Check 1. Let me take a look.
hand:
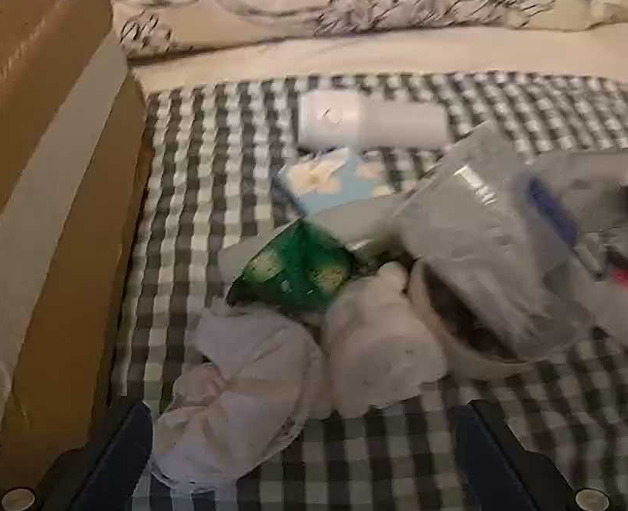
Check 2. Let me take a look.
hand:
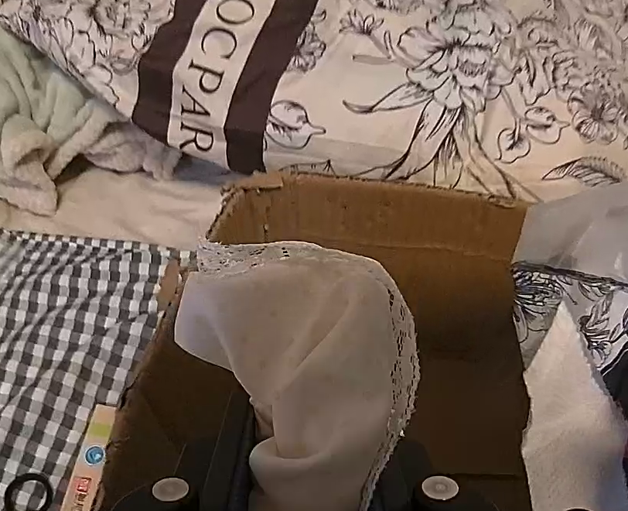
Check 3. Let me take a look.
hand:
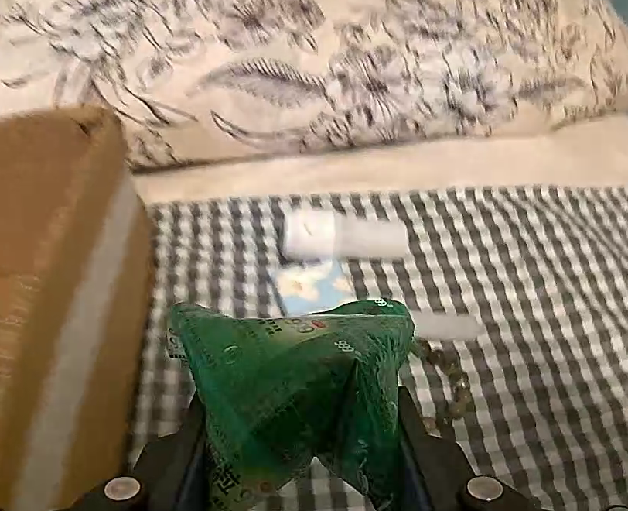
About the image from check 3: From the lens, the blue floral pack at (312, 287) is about 0.342 m away.
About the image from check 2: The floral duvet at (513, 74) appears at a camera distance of 0.413 m.
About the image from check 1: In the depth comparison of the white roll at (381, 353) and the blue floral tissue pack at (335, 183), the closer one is the white roll.
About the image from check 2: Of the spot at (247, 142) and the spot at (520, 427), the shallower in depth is the spot at (520, 427).
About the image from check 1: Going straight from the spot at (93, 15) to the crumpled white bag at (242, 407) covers 0.198 m.
